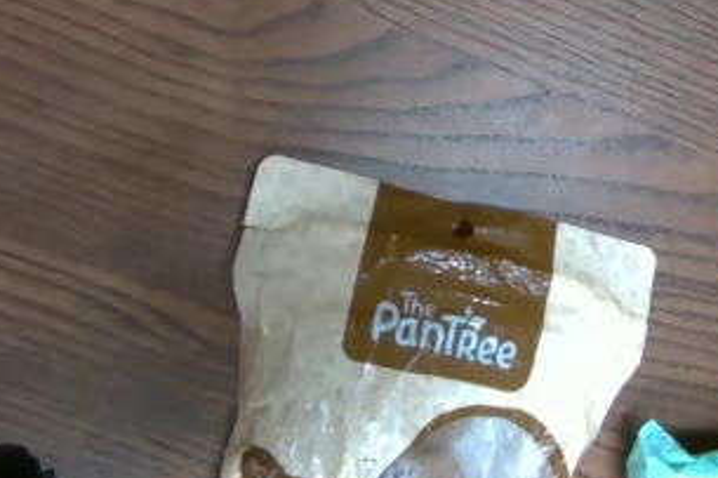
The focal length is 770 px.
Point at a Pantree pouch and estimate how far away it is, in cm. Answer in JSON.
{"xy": [443, 316], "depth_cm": 27.0}
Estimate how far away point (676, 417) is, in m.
0.32
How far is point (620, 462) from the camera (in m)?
0.31
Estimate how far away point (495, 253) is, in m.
0.28
